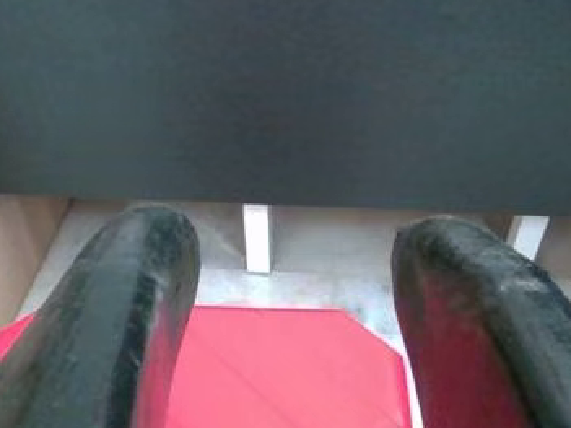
the depth at the spot at pixel (x=256, y=202) (millimeters)? Answer: Somewhere near 876mm.
How distant is the spot at pixel (x=457, y=4) from the spot at pixel (x=114, y=355) (millimeters)? Answer: Best guess: 704mm.
What's the z-distance of the spot at pixel (x=516, y=321) from the camera (millimeters)? Answer: Around 66mm.
Does the camera see the spot at pixel (x=109, y=314) at a greater distance than the spot at pixel (x=327, y=318)? Return a boolean. Answer: false
